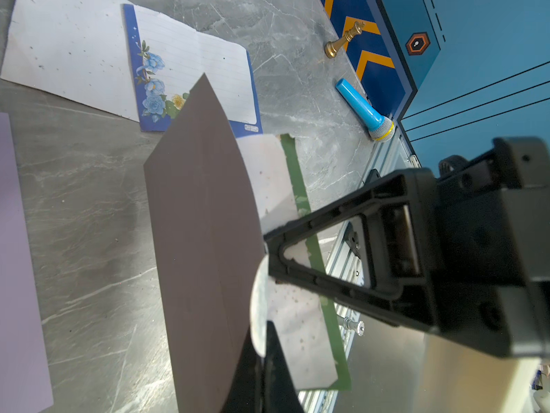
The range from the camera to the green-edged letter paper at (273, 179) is 0.13 m.
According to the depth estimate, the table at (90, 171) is 0.21 m from the camera.
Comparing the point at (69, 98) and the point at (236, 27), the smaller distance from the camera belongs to the point at (69, 98).
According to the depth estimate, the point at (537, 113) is 0.52 m from the camera.
